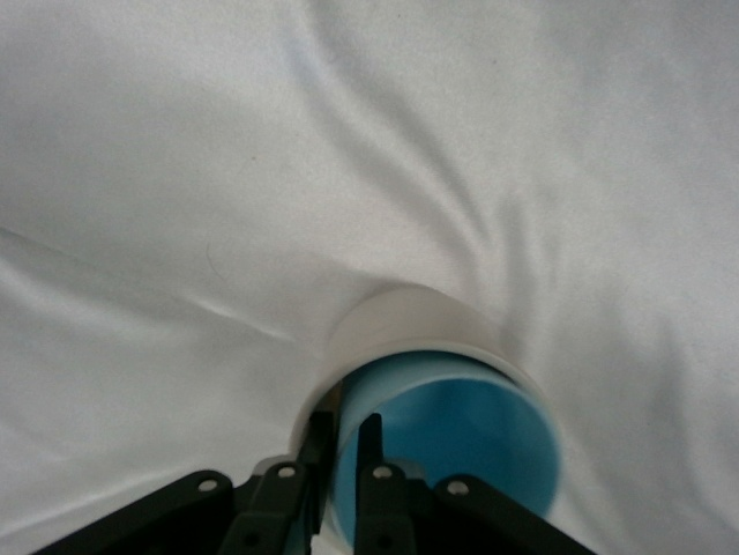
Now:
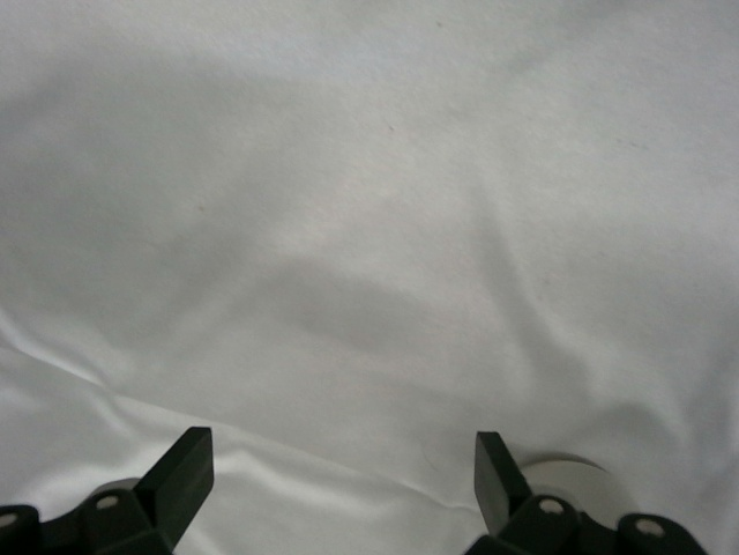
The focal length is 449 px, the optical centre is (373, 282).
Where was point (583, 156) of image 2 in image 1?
out of view
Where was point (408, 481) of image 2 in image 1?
[191, 296]
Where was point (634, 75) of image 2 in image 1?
out of view
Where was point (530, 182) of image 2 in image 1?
out of view
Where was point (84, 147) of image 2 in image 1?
out of view
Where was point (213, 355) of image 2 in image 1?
out of view
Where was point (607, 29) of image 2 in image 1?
out of view
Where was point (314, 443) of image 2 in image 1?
[78, 243]
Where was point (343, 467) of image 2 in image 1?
[114, 277]
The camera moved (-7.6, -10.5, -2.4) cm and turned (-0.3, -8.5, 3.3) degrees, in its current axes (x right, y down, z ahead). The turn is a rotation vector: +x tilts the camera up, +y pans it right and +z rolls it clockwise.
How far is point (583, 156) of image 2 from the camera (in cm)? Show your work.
In image 1: out of view, so can't triangulate
Depth ≈ 20.2 cm
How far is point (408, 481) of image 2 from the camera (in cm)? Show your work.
In image 1: (191, 296)
Lens distortion: small
Without the rotation = (191, 296) rotated by (0.3, 8.5, -3.3) degrees = (266, 301)
Parallax in y = 301 − 481 = -180 px
Pixels from centre = 301 − 282 = 19 px
Depth = (focal length × move down − pixels from centre × move ahead) / parallax = (449 × (-10.5) − 19 × (-2.4)) / (-180) = (-4714.5 − (-45.6)) / (-180) = -4668.9 / (-180) = 25.9 cm
